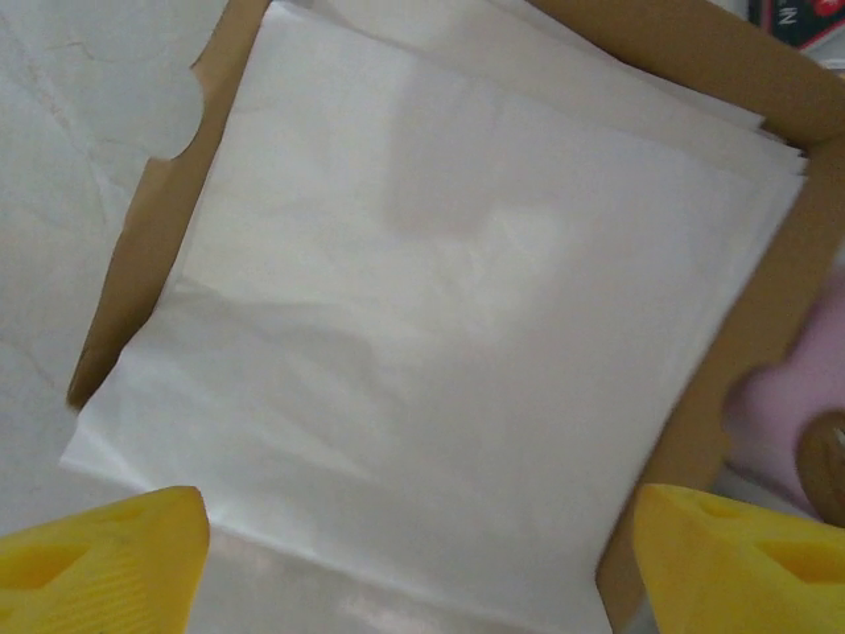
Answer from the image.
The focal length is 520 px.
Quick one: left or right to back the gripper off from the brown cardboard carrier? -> left
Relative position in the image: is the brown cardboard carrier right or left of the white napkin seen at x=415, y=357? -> right
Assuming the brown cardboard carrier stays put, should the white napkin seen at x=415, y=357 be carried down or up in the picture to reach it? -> up
